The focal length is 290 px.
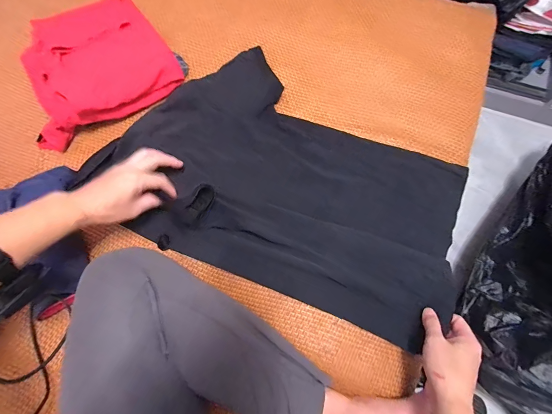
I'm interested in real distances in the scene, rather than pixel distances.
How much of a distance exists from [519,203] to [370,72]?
0.624 meters

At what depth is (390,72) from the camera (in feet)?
1.949

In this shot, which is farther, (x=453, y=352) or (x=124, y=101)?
(x=124, y=101)

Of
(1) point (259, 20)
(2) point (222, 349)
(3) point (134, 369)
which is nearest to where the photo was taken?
(3) point (134, 369)

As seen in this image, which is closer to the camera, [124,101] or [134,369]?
[134,369]

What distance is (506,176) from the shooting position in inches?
40.12

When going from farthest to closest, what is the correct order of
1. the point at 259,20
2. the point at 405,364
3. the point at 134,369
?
the point at 259,20
the point at 405,364
the point at 134,369

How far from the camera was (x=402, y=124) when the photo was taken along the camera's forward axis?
0.565m

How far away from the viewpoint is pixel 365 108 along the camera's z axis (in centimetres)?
57.4

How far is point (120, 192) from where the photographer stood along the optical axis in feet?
1.343

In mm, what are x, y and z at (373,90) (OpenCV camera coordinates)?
(197, -238, 584)

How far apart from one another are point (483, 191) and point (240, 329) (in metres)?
1.030

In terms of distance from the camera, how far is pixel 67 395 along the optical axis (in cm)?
37.2

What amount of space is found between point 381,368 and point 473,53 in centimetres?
65.0

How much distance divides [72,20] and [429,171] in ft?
2.474

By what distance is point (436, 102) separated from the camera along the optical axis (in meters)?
0.581

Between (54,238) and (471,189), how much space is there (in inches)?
48.93

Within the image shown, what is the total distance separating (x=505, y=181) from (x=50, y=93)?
1313mm

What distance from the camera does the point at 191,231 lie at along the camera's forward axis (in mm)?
504

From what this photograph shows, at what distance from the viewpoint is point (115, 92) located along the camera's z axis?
543 millimetres

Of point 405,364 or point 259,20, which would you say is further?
point 259,20

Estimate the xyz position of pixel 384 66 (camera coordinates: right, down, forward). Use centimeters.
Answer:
(22.6, -29.3, 59.9)

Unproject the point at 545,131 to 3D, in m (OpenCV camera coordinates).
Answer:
(0.906, -0.258, 0.982)
